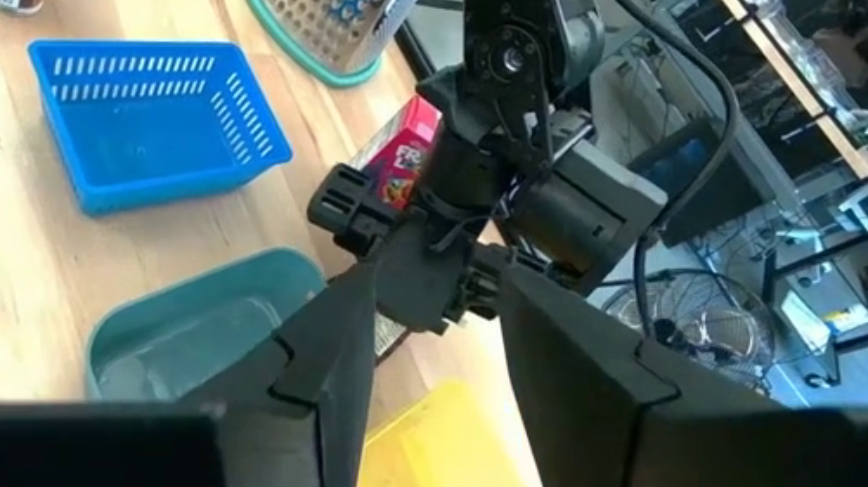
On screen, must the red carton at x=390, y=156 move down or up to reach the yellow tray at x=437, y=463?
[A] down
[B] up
A
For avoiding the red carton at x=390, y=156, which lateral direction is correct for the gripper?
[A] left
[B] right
B
